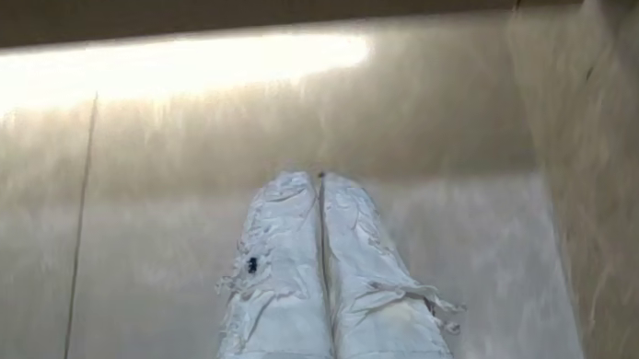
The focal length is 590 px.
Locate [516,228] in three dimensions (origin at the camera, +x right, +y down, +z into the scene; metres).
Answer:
(0.215, 0.056, 0.670)

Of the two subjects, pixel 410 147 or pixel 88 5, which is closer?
pixel 88 5

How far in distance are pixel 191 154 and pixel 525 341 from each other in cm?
42.6

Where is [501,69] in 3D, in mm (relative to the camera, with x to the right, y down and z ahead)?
(223, -135, 769)

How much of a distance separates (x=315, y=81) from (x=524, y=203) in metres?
0.287

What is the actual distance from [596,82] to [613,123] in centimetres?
5.1

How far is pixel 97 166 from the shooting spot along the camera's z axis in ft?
2.302

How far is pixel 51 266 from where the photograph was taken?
64.3 cm

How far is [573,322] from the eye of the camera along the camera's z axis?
622mm

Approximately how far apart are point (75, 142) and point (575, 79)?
571 mm

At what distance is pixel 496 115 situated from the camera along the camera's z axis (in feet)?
2.427

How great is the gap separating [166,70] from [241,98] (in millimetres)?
113

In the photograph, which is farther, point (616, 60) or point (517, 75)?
point (517, 75)

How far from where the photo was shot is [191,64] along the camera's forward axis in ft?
2.516

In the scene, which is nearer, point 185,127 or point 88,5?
point 88,5

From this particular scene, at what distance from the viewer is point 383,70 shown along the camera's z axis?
0.760m

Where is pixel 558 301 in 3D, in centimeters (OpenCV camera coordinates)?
(24.9, 13.0, 63.3)

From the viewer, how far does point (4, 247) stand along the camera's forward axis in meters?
0.655

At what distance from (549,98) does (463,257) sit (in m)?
0.203

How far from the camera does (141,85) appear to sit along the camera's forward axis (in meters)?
0.755

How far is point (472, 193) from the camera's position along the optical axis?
688 millimetres
